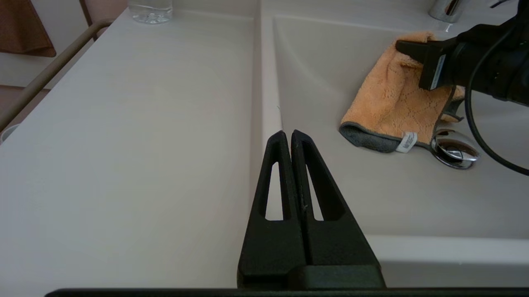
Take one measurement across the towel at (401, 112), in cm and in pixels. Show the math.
Actual size ≈ 12.3 cm
Opposite edges: (362, 84), (432, 134)
Size in pixels = √((432 - 362)² + (134 - 84)²) = 86 px
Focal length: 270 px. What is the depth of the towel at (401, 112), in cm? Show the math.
Distance from the camera = focal length × actual size / size in pixels = 270 × 12.3 / 86 = 38.6 cm
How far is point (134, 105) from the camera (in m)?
0.292
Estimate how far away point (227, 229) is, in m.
0.212
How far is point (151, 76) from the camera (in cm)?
33.1
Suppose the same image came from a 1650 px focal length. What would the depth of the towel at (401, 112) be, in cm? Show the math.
Distance from the camera = focal length × actual size / size in pixels = 1650 × 12.3 / 86 = 236.0 cm
